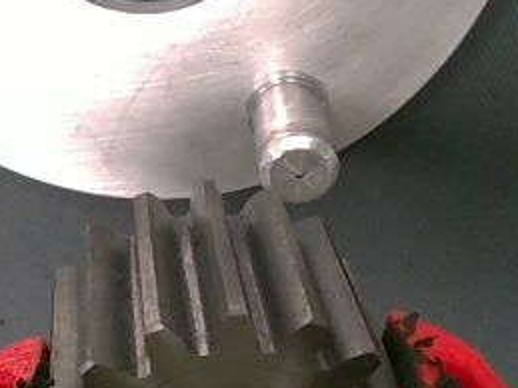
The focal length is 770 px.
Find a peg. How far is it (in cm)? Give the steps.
Pixel: (287, 135)
Endpoints: (254, 144), (331, 131)
Size in pixels = √((331 - 254)² + (144 - 131)²) = 78 px
Physical size ≈ 1.4 cm
Distance from the camera = focal length × physical size / size in pixels = 770 × 1.4 / 78 = 13.8 cm
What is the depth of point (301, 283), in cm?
8.5
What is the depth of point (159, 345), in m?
0.081
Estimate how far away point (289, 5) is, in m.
0.148
